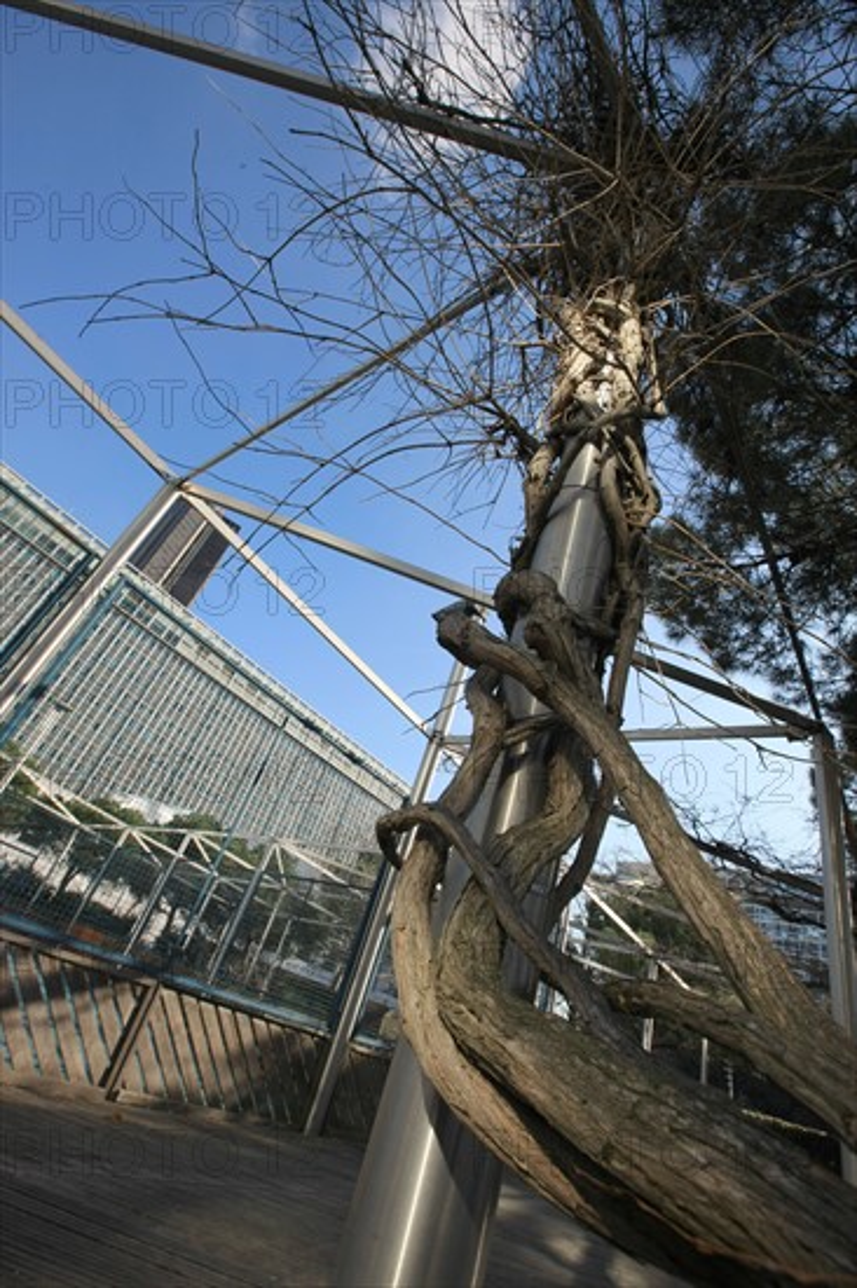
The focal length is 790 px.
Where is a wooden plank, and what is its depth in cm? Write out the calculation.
Position in the image: (73, 1024)
Opposite edges: (62, 961), (85, 1083)
Span in pixels = sqrt((85 - 62)^2 + (1083 - 961)^2) = 124 px
Actual span ≈ 62.9 cm
Distance = focal length * actual span / span in pixels = 790 * 62.9 / 124 = 400.7 cm
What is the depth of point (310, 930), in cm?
590.5
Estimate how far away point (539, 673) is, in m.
1.41
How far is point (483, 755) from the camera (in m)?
1.42
